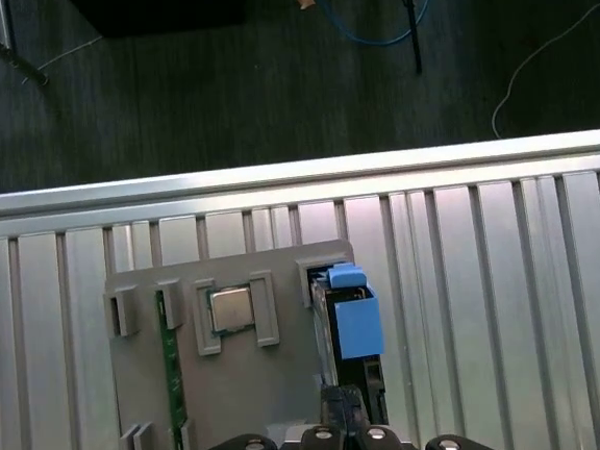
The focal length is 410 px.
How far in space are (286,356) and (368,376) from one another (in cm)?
15.3

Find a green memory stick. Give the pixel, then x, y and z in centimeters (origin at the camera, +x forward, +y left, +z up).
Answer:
(169, 356), at (31.6, 10.0, -10.1)

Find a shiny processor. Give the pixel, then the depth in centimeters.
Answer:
(230, 307), 32.9 centimeters

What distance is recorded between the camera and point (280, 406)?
0.333 meters

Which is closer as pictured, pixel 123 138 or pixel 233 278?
pixel 233 278

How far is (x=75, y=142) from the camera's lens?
1.155m

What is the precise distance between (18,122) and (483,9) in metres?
1.392

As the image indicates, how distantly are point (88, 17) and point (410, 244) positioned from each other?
111.7cm

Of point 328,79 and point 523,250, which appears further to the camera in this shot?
point 328,79

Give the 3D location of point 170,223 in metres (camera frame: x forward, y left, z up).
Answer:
(0.350, 0.109, 0.001)

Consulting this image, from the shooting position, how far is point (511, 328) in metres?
0.346

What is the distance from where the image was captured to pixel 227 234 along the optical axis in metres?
0.350

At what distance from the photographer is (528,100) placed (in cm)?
118.9

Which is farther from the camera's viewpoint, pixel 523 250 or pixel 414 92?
pixel 414 92

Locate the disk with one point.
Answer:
[352, 320]

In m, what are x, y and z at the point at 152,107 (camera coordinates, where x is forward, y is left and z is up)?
(1.163, 0.413, 0.329)

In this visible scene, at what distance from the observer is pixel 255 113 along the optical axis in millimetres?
1165

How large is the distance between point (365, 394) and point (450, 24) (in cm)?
129.2

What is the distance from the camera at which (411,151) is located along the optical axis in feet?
1.167

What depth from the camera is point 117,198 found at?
0.353 metres
